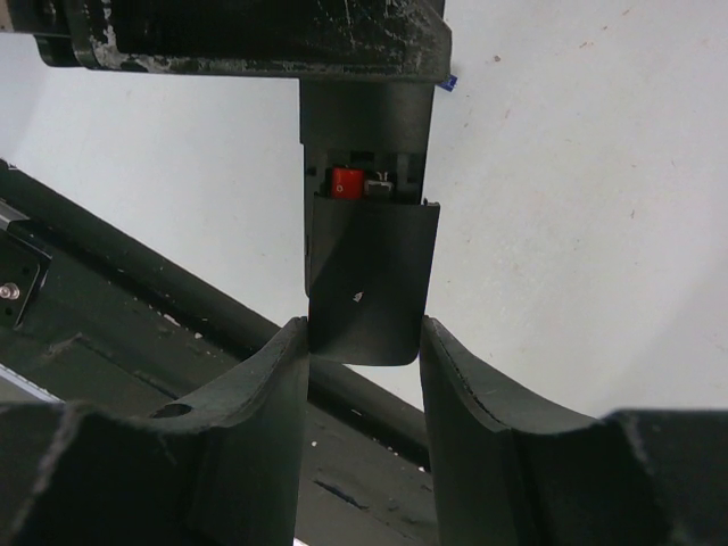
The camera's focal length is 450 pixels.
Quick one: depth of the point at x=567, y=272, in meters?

approximately 0.323 m

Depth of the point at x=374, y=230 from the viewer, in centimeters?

approximately 13.2 cm

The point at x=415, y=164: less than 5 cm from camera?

no

